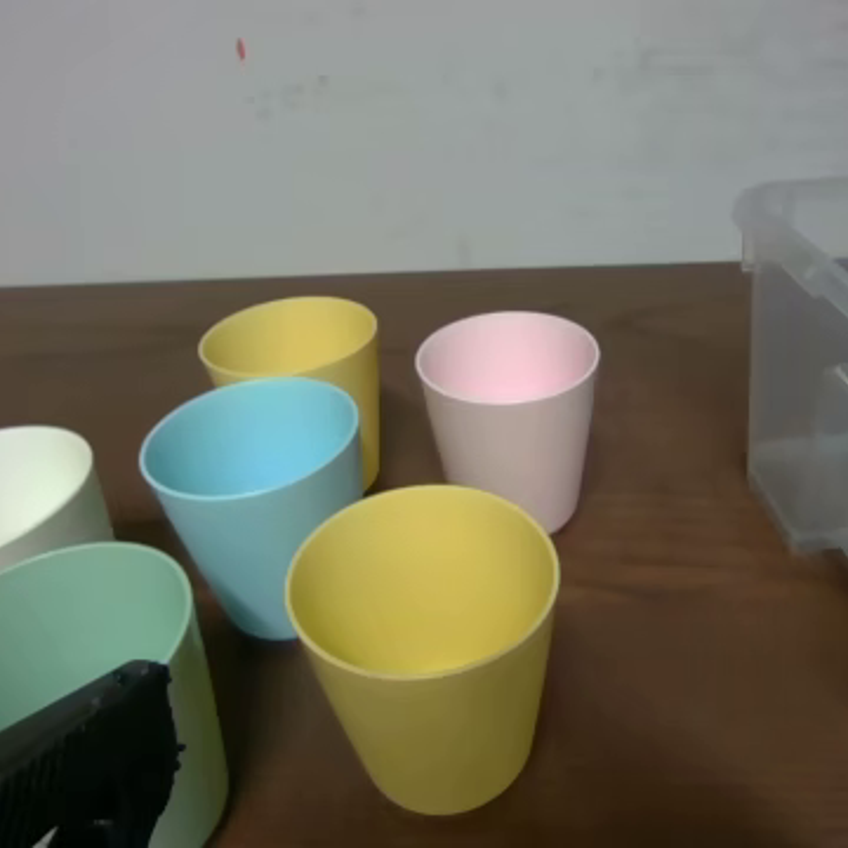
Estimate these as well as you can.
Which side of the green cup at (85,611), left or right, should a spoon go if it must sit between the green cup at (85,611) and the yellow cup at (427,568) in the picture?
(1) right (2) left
1
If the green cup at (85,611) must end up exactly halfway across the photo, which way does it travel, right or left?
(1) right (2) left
1
